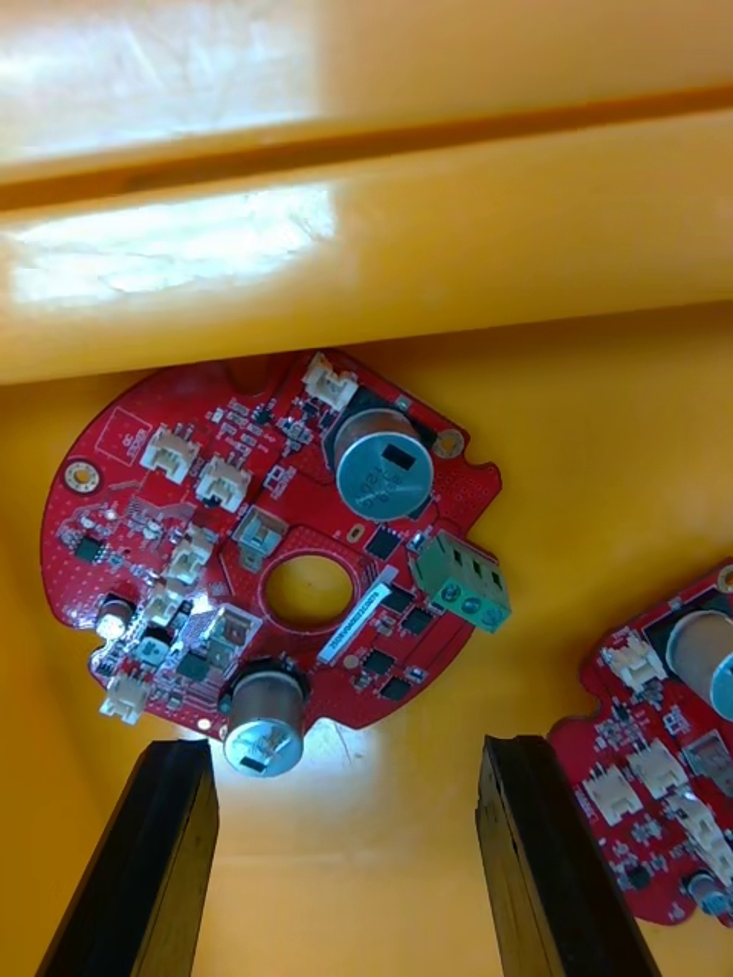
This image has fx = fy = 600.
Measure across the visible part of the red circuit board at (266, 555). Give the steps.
True span ≈ 9.1 cm
Opposite edges: (78, 439), (446, 666)
Span in pixels = sqrt((446 - 78)^2 + (666 - 439)^2) = 432 px
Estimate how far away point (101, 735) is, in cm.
14.8
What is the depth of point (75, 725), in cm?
14.6
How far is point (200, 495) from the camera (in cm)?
10.8
